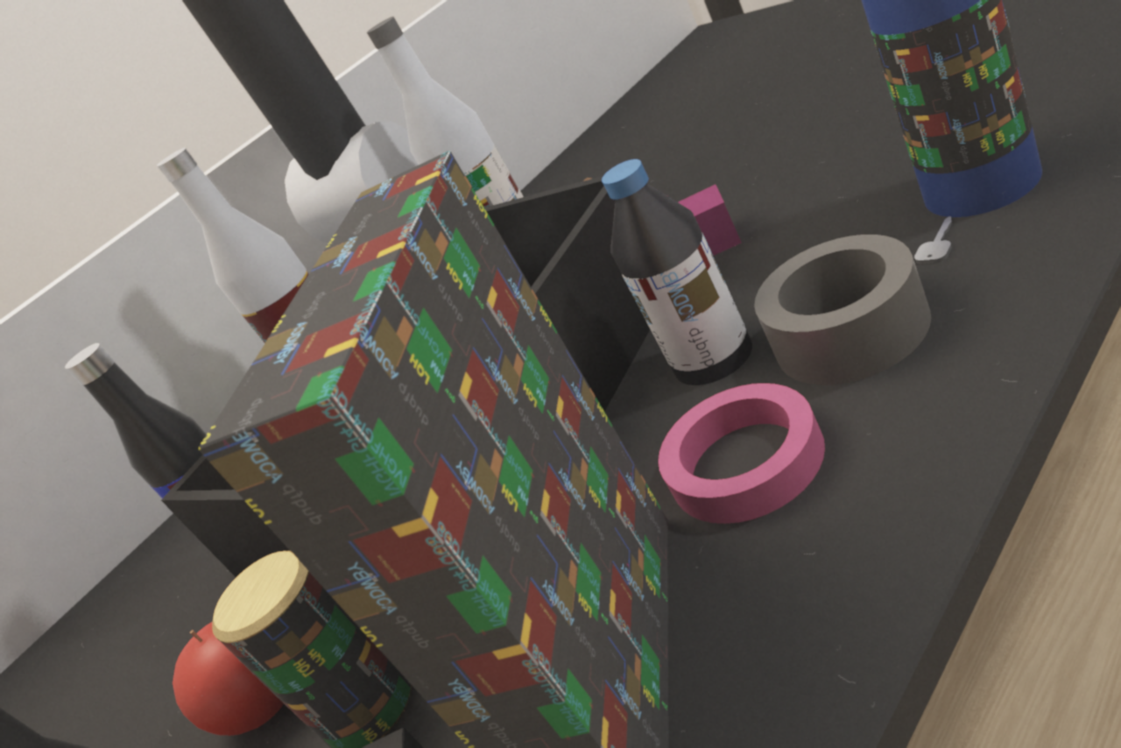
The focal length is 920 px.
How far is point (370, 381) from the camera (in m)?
0.326
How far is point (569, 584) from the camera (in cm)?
42.6
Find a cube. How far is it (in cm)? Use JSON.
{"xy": [713, 219], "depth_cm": 83.8}
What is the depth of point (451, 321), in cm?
40.4
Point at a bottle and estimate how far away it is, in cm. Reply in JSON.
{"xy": [674, 279], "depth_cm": 65.4}
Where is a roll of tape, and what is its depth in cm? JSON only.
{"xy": [854, 328], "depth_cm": 60.2}
